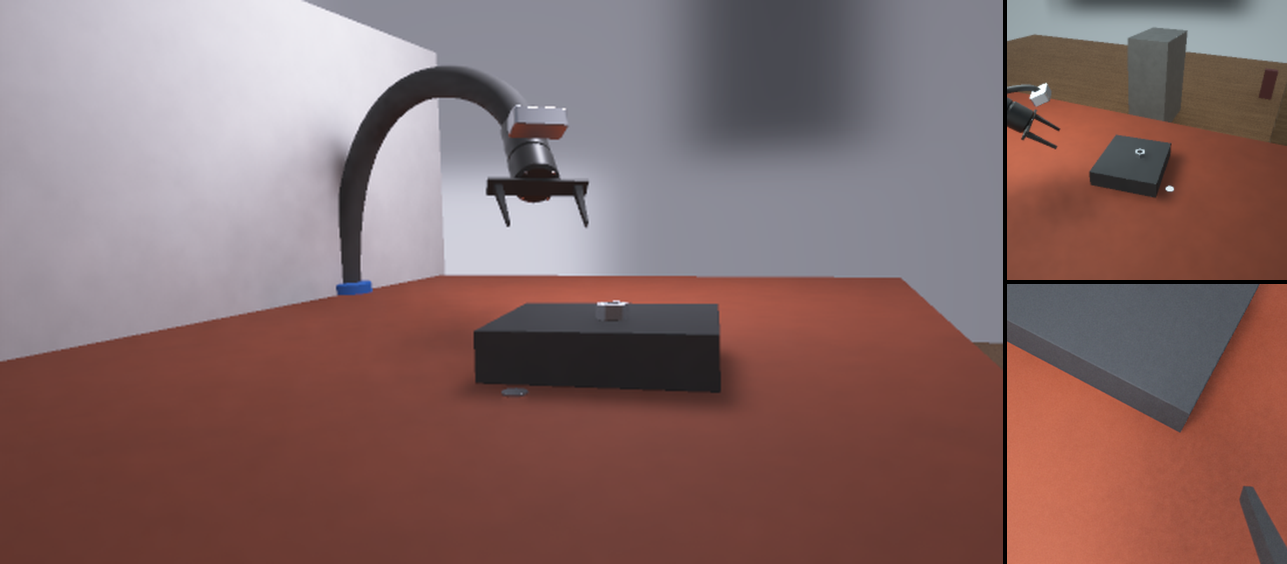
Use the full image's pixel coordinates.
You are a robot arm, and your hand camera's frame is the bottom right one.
What's the z-distance of the box located at 1126,336 from the camera?
Answer:
roughly 0.225 m
What's the z-distance of the surface at 1139,351 from the camera?
Answer:
roughly 0.220 m
What's the z-distance of the surface at 1155,438 from the camera?
Answer:
roughly 0.242 m
What's the z-distance of the surface at 1147,404 from the camera?
Answer:
roughly 0.227 m
